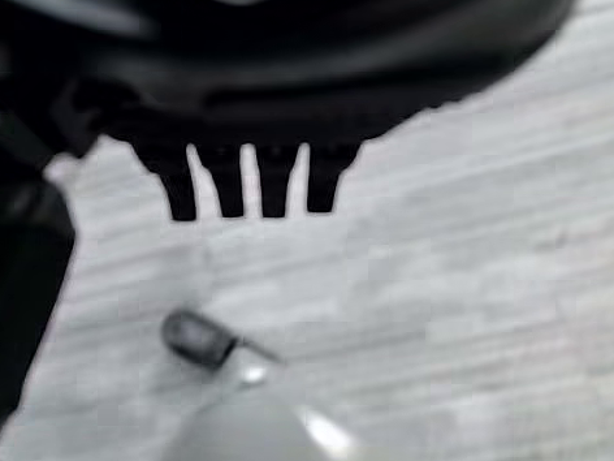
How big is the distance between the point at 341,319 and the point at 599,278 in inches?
14.15

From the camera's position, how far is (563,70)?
2.258 ft

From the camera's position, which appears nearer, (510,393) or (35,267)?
(35,267)

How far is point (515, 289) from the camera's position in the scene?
0.601 metres

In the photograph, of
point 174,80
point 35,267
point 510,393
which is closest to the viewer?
point 174,80

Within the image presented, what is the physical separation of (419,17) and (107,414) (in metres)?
0.712

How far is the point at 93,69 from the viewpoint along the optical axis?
6.4 centimetres

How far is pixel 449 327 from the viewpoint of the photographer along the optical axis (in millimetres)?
592

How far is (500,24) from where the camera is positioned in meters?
0.066

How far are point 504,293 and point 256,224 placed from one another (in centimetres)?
38.0

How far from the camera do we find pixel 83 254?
68.2cm

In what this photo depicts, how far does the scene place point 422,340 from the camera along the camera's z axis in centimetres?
58.9

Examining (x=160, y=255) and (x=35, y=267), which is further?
(x=160, y=255)

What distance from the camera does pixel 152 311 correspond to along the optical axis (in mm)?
632

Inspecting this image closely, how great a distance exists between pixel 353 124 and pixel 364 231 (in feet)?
1.835

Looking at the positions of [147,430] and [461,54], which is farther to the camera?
[147,430]

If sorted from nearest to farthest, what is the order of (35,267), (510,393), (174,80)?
1. (174,80)
2. (35,267)
3. (510,393)

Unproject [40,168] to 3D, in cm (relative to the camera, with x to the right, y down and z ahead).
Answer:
(-5.3, -1.2, 7.3)

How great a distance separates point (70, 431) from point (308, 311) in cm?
43.0

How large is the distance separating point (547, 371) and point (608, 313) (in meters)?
0.117

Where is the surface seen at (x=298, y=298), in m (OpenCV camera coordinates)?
(-0.014, 0.107, 0.615)

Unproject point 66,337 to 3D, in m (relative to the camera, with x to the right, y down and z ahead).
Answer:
(-0.416, 0.187, 0.643)

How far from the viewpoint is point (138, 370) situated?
23.99 inches
